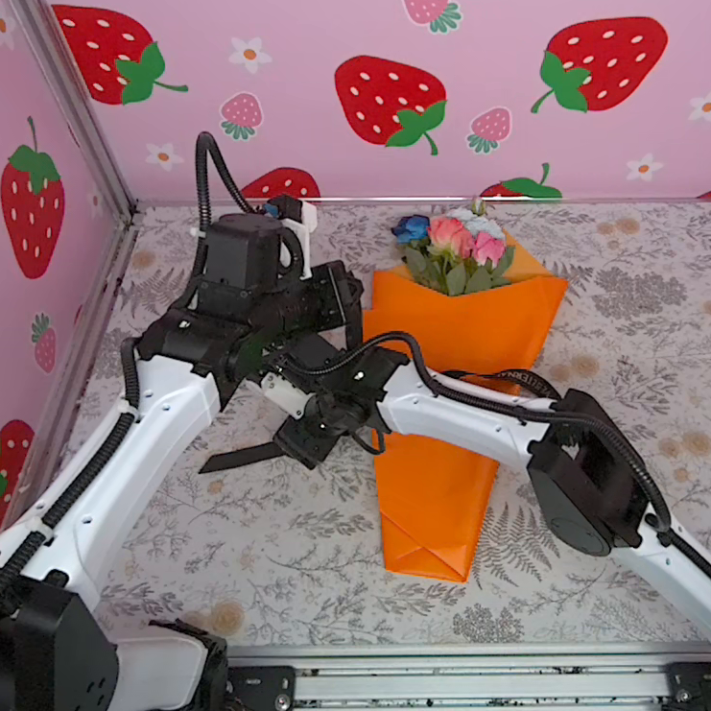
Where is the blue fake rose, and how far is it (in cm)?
(411, 228), 113.9 cm
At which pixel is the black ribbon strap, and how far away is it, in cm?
(274, 452), 94.7 cm
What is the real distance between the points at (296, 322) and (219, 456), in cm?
36.9
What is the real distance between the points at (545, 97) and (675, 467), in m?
0.590
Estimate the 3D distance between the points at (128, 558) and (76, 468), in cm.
46.4
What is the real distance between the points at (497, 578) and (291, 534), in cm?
26.0
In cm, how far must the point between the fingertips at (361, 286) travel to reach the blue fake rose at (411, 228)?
34.6
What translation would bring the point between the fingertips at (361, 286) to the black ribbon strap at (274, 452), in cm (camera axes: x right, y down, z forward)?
-12.9, 22.8, 13.9
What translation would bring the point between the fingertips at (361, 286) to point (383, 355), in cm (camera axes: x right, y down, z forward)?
2.9, 7.2, -6.4
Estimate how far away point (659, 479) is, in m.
0.919
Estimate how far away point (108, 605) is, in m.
0.825
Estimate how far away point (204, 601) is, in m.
0.827
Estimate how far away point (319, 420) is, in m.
0.830
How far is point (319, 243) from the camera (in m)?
1.194
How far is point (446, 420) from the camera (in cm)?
66.2
